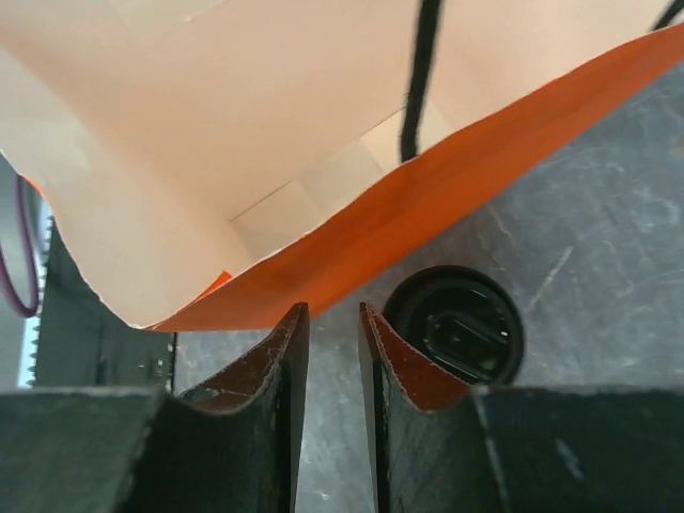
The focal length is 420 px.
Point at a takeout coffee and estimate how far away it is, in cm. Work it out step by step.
Pixel: (456, 326)
Endpoints: (406, 279), (520, 363)
Size in the image = sqrt((520 - 406)^2 + (363 - 279)^2) = 142 px
True size: about 8.1 cm
Depth = focal length * true size / size in the image = 420 * 8.1 / 142 = 24.0 cm
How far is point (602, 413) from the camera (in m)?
0.033
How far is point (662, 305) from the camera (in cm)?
34.1
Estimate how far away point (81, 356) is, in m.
0.345
